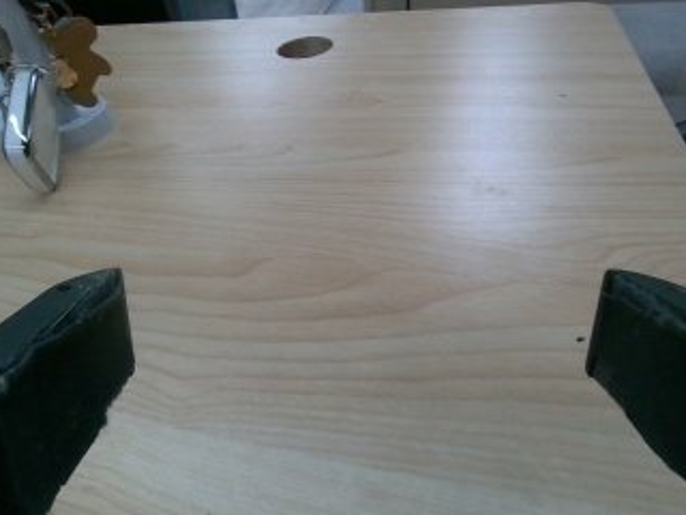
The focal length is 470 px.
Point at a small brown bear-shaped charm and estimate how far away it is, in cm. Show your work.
Pixel: (80, 65)
Edges: (54, 71), (96, 55)
Size in pixels = √((96 - 54)² + (71 - 55)²) = 45 px
Physical size ≈ 3.0 cm
Distance from the camera = focal length · physical size / size in pixels = 470 · 3.0 / 45 = 31.3 cm
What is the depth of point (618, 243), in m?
0.201
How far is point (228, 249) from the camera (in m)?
0.227
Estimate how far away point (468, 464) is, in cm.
14.4
